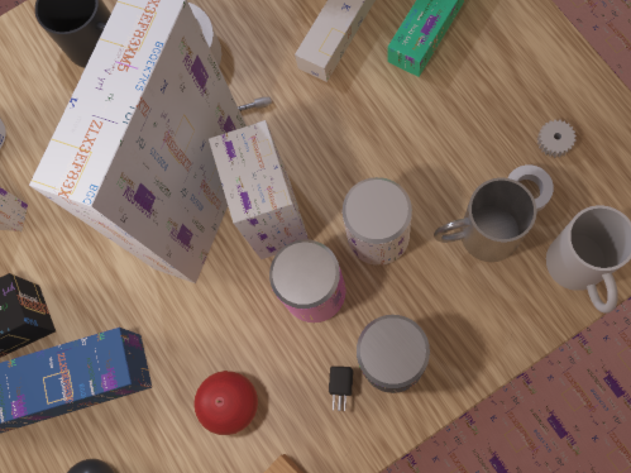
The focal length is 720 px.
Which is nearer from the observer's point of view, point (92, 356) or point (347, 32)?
point (92, 356)

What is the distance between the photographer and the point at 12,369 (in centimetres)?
79.1

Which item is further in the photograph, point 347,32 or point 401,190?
point 347,32

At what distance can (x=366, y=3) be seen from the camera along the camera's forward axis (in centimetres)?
91.4

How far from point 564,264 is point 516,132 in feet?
0.645

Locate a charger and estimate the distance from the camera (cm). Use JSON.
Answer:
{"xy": [340, 383], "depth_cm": 79.3}

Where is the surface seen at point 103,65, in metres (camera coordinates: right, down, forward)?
(-0.175, -0.141, 0.601)

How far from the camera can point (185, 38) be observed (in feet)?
2.075

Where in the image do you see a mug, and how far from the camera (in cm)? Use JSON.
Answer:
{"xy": [71, 13], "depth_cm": 95.6}

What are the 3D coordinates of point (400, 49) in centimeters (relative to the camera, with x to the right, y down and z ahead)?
(10.4, -22.9, 87.9)

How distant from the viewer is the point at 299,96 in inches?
36.22

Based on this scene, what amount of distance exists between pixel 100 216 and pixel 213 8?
1.514 feet

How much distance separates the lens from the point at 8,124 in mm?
951

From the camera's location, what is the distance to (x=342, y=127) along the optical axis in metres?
0.903

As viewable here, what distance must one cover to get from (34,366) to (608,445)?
4.288 ft

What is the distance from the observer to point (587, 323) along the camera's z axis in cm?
81.0

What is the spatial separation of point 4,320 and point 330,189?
39.9 centimetres

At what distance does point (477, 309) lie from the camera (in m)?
0.827

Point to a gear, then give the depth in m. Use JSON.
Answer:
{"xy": [553, 143], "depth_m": 0.854}
